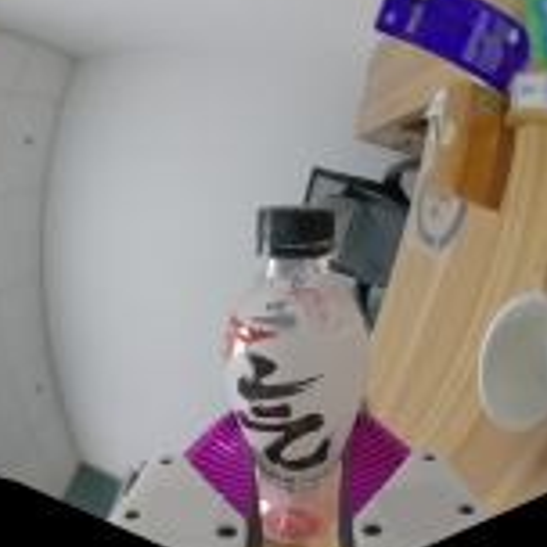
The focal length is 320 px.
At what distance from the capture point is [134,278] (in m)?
1.79

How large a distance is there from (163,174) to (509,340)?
1.75 meters

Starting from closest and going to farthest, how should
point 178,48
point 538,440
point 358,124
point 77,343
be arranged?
point 538,440, point 358,124, point 178,48, point 77,343

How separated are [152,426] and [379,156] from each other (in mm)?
2419

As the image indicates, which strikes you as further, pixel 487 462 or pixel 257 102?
pixel 257 102

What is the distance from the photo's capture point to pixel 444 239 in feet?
1.40

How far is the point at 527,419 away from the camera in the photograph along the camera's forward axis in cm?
13.4

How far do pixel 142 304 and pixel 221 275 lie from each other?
558mm

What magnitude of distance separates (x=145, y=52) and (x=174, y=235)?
118.3 cm

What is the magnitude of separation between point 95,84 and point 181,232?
119.1 centimetres

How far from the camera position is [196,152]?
158.2cm

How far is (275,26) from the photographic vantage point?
4.405 feet

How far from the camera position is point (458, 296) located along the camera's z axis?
36.4 cm

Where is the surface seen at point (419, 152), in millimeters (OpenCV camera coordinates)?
(559, -479, 1074)

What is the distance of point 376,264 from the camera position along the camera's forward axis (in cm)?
114.7

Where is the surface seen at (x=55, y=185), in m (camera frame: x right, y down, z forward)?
(-1.467, -0.601, 1.660)

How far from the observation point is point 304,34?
1344 millimetres

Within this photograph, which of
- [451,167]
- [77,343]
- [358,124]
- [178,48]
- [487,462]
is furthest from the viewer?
[77,343]

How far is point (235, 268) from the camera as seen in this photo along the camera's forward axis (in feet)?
5.70

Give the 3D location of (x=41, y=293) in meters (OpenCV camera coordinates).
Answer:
(-1.739, 0.123, 1.856)

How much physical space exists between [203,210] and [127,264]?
23.08 inches

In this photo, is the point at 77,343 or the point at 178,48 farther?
the point at 77,343

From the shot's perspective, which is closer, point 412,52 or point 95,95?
point 412,52
